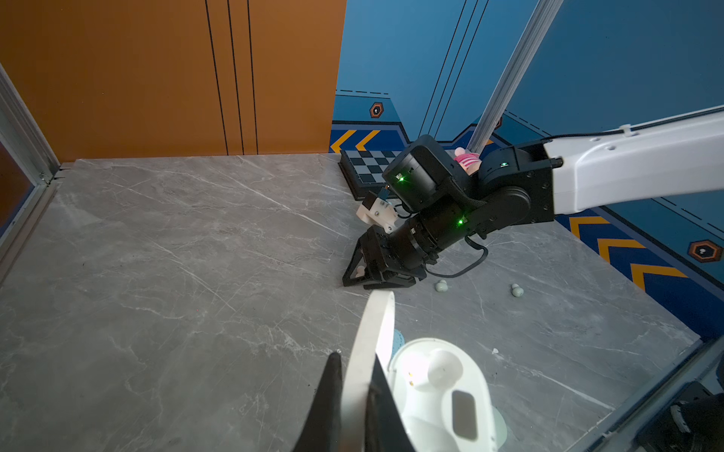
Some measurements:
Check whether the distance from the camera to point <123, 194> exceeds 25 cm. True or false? true
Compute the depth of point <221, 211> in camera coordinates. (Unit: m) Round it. It's 0.50 m away.
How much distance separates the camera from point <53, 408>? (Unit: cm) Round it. 26 cm.
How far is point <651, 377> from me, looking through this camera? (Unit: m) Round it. It's about 0.42 m away.
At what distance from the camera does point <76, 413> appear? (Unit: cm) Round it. It's roughly 26 cm from the lens.
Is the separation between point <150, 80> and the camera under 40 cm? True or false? false
